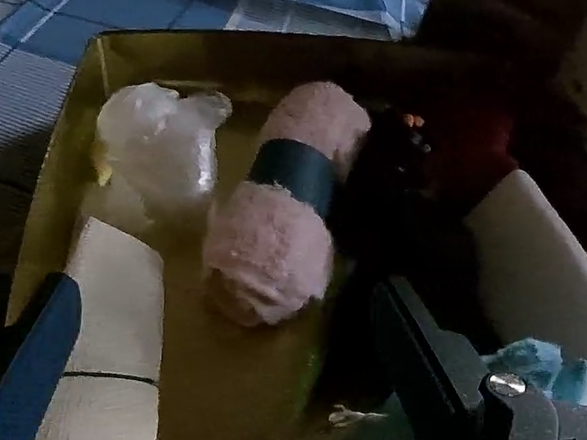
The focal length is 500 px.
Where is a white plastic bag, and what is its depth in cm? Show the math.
Position in the image: (153, 152)
Opposite edges: (144, 231), (168, 89)
Size in pixels = sqrt((168 - 144)^2 + (231 - 89)^2) = 144 px
Actual size ≈ 6.8 cm
Distance from the camera = focal length * actual size / size in pixels = 500 * 6.8 / 144 = 23.6 cm
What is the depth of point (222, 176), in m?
0.267
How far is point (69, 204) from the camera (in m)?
0.218
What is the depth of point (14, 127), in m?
0.284
